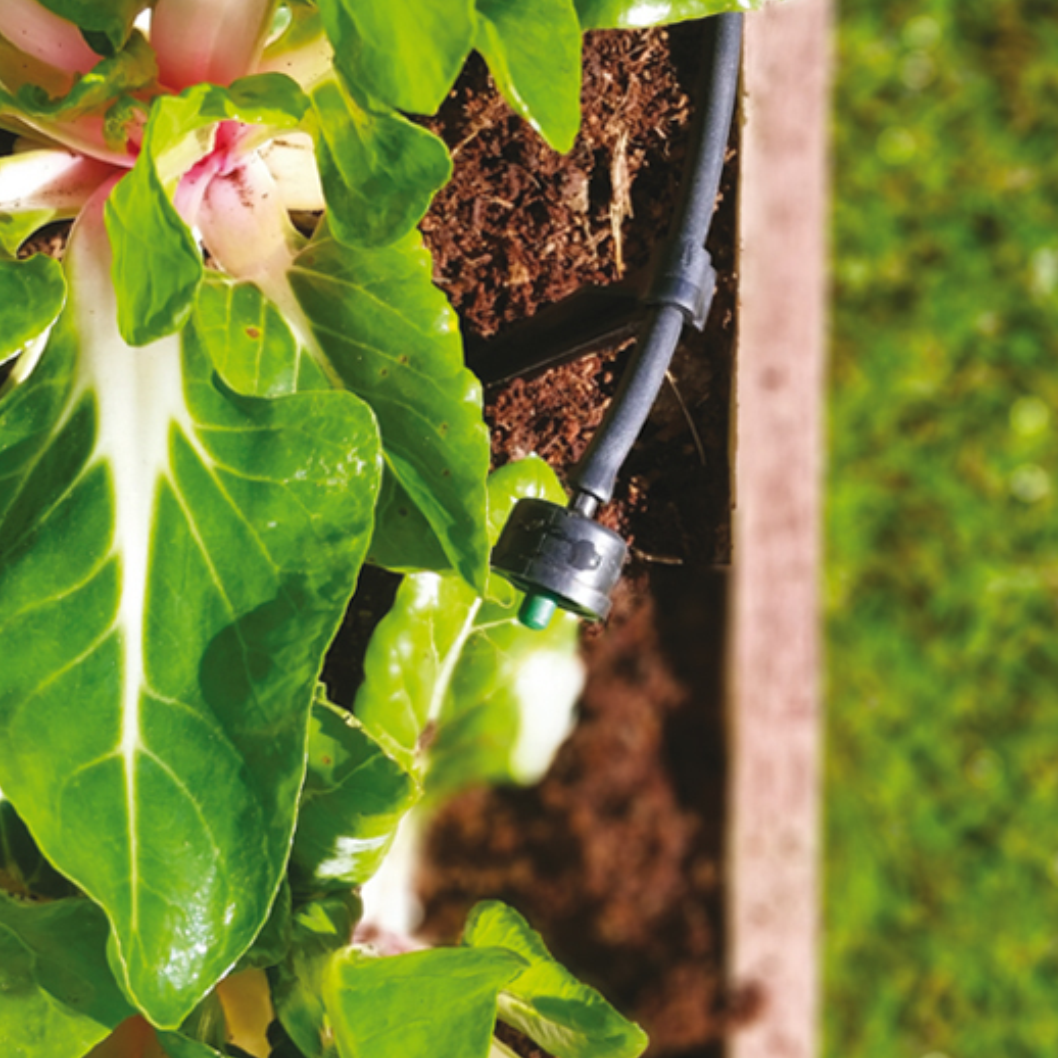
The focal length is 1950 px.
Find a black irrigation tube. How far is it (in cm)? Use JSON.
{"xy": [666, 305], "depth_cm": 30.4}
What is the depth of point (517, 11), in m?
0.27
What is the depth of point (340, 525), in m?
0.28
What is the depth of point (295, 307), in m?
0.31
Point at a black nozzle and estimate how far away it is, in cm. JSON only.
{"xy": [558, 560], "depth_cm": 29.3}
